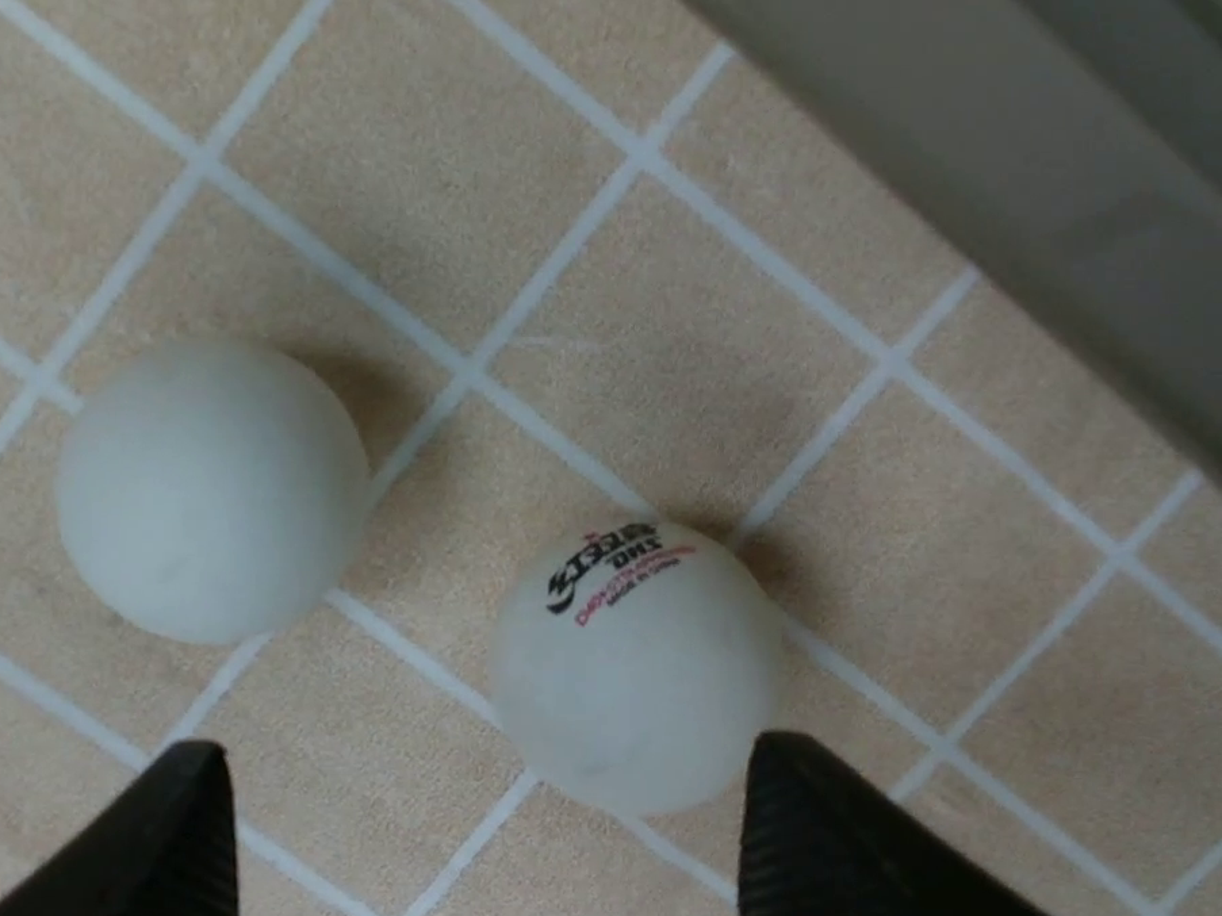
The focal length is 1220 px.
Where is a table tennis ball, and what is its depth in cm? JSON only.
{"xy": [215, 464], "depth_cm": 14.3}
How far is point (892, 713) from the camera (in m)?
0.191
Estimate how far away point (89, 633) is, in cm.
18.5
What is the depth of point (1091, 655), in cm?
19.0
